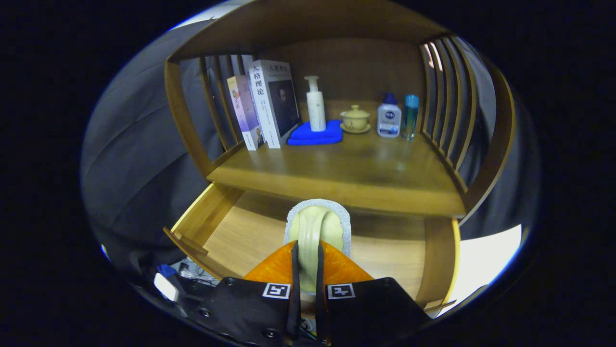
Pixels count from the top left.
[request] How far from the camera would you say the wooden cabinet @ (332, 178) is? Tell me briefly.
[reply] Around 26.8 cm.
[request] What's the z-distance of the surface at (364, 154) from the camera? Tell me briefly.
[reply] 31.8 cm or so.
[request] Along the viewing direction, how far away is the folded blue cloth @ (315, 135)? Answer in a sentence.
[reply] I'd say 37.0 cm.
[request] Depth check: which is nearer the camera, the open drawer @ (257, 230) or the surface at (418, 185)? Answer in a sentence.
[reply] The surface at (418, 185) is closest.
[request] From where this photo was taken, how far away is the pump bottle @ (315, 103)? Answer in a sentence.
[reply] It's roughly 35.8 cm from the lens.
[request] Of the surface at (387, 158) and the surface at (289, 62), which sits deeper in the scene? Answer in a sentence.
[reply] I'd go with the surface at (289, 62).
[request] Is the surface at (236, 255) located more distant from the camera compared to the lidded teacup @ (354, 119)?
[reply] No.
